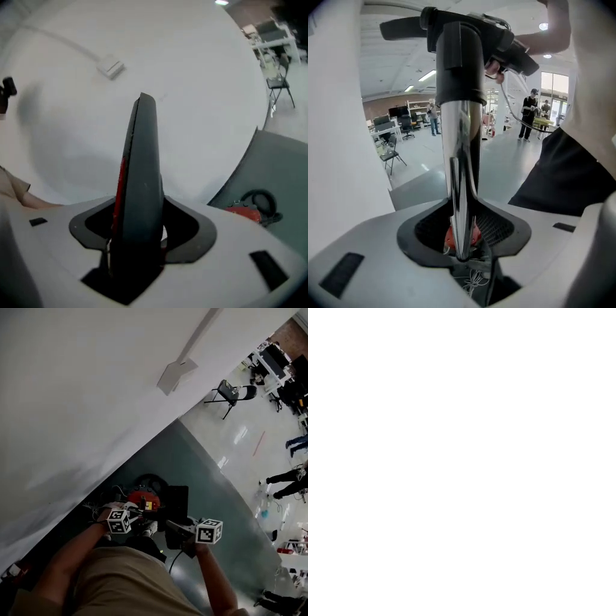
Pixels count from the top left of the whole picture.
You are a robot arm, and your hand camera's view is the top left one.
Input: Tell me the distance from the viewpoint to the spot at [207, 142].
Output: 0.574 metres
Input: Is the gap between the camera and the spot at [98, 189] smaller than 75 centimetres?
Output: Yes
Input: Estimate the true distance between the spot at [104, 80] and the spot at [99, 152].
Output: 0.317 metres
